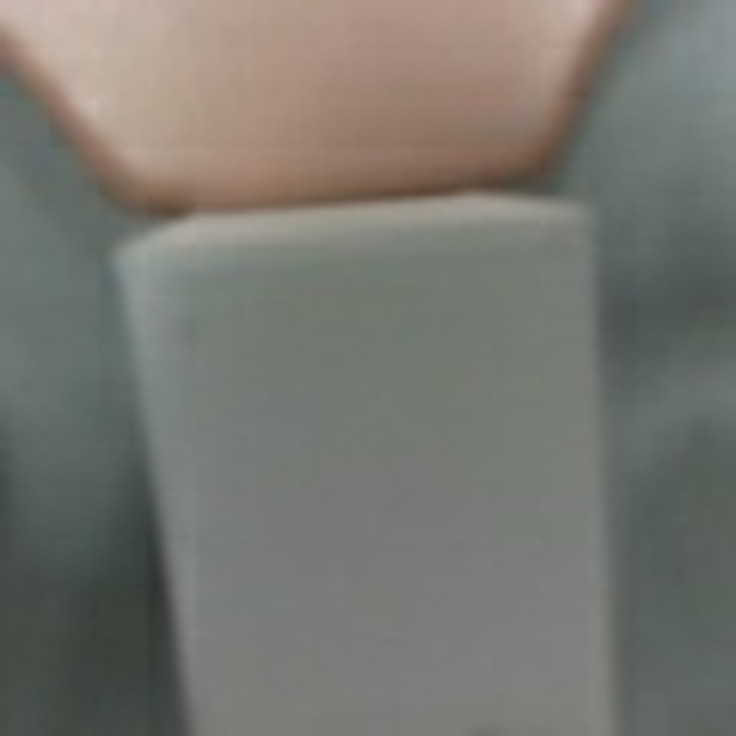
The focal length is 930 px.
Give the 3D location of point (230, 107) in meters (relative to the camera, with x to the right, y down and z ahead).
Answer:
(-0.011, -0.019, 0.060)

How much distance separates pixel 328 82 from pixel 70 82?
16 millimetres

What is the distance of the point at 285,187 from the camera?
2.46 inches

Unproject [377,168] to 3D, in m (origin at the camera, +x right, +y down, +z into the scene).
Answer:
(-0.001, -0.015, 0.062)

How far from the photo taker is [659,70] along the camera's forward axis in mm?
76

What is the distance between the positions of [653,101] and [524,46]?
0.064 feet

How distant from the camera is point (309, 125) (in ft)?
0.200

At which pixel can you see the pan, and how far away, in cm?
(340, 95), 6.1 cm

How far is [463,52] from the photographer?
60 millimetres

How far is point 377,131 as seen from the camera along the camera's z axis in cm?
6.1

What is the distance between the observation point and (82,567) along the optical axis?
82mm

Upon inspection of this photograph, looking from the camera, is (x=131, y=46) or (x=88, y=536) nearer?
(x=131, y=46)

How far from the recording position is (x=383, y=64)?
0.060 m

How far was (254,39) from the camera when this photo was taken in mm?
59

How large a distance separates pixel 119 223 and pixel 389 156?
2.4cm
